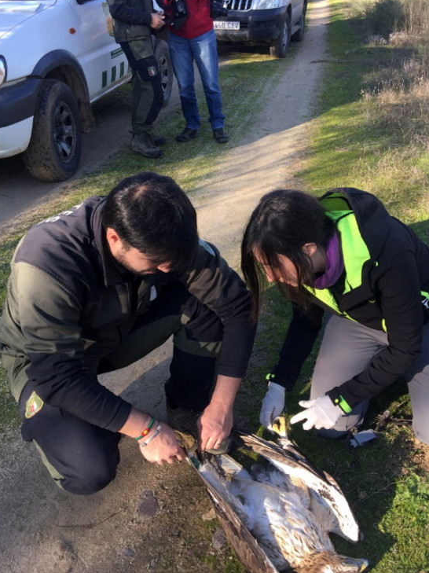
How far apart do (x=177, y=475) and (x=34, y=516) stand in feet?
2.01

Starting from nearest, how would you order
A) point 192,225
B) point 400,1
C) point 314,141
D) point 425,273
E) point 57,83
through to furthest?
1. point 192,225
2. point 425,273
3. point 57,83
4. point 314,141
5. point 400,1

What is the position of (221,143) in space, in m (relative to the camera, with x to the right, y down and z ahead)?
(0.08, -1.60, 5.94)

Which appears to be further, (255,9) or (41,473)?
(255,9)

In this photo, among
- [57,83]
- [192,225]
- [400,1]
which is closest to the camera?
[192,225]

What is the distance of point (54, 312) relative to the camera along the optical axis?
6.27 ft

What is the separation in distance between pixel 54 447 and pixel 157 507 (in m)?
0.54

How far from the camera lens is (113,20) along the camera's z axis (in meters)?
5.09

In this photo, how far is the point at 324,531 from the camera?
2062 millimetres

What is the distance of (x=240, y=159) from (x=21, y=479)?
13.0 feet

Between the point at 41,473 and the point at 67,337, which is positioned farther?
the point at 41,473

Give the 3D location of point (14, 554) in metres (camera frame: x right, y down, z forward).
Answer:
(-0.77, 1.04, 2.14)

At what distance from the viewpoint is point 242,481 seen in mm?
2262

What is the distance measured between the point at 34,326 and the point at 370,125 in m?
5.34

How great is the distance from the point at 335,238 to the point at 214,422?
92cm

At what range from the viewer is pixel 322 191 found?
15.5 feet

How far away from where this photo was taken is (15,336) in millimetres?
2176

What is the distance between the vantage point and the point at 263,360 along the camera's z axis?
3036 millimetres

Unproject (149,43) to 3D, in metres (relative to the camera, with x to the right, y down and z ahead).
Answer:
(-0.64, -2.39, 5.20)

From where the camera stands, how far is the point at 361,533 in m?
2.15

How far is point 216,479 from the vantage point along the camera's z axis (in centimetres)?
223

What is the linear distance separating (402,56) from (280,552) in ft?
30.5

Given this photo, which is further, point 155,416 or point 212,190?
point 212,190
